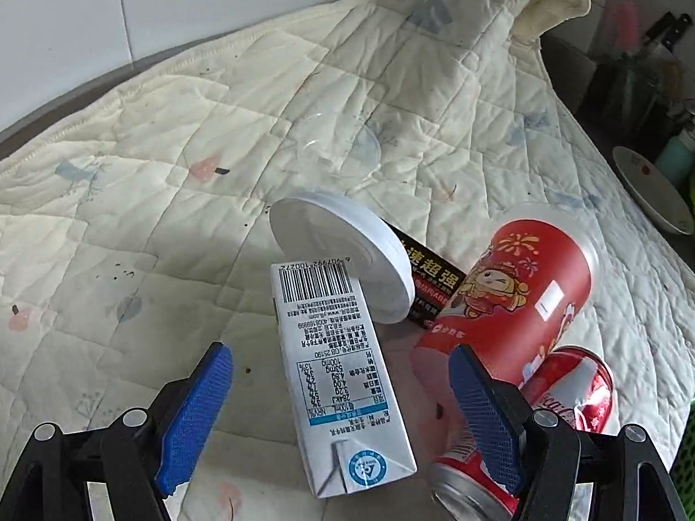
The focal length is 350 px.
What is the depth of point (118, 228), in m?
0.236
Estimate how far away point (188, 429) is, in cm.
7.6
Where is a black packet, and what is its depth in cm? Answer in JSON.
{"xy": [431, 277], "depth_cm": 22.2}
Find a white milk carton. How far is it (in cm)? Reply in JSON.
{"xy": [338, 378], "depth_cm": 13.4}
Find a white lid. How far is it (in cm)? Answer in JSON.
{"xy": [344, 249], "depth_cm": 16.3}
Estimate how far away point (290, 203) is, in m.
0.167
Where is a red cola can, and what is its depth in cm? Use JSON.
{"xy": [562, 400], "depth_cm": 13.4}
